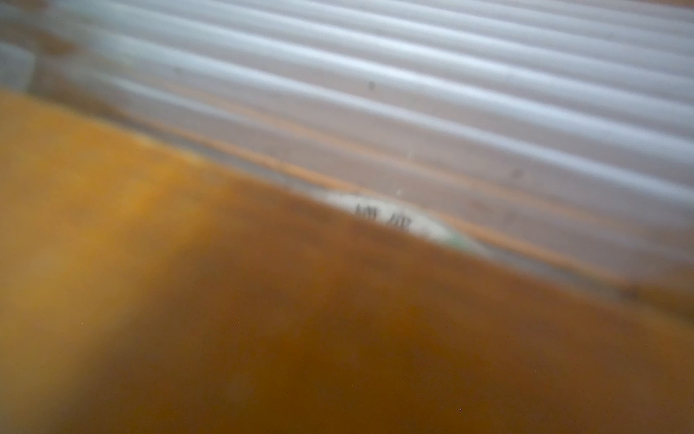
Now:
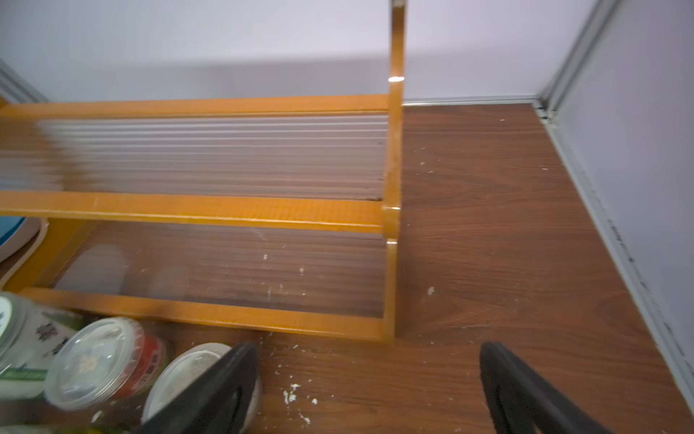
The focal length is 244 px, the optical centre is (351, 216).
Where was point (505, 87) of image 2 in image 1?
out of view
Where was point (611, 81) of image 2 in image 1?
out of view
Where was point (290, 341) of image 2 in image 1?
out of view
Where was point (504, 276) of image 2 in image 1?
out of view
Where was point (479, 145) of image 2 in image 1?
out of view
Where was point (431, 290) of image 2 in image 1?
out of view
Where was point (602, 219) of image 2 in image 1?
out of view
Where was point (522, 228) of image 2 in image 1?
out of view
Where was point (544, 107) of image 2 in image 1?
out of view
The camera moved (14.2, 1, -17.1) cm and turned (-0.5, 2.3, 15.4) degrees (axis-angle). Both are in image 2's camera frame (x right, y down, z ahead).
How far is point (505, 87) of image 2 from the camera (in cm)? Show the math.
In image 1: out of view, so can't triangulate
Estimated depth ~ 49.8 cm
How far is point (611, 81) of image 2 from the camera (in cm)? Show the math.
In image 1: out of view, so can't triangulate
Estimated depth ~ 37.8 cm
